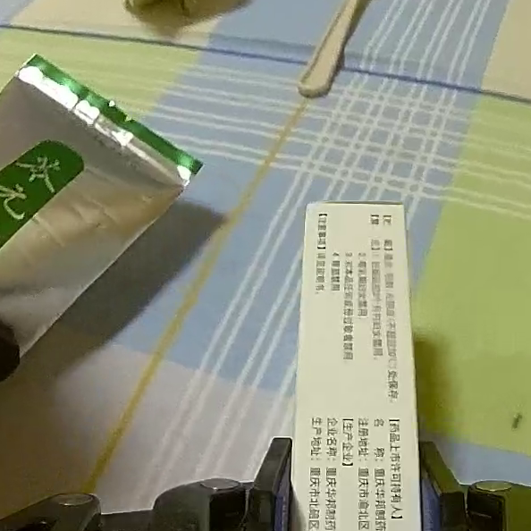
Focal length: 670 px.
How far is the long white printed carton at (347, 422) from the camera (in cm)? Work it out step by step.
Actual span ≈ 2.3 cm
Edge pixels: (294, 422), (417, 422)
Span in pixels = 417 - 294 = 123 px
Depth = focal length · actual span / span in pixels = 670 · 2.3 / 123 = 12.5 cm
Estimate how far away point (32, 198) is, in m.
0.187
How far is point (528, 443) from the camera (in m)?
0.198
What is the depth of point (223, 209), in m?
0.258
